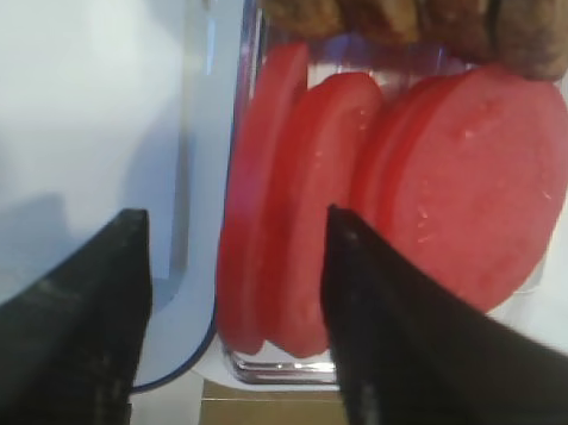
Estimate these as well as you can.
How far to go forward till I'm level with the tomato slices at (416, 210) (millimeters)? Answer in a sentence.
Projected onto the approach axis, the distance from the fingertips to the tomato slices at (416, 210) comes to 41 millimetres.
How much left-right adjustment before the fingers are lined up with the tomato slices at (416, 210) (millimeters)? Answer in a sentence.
Lining my fingers up with the tomato slices at (416, 210) takes a sideways move of 51 millimetres to the right.
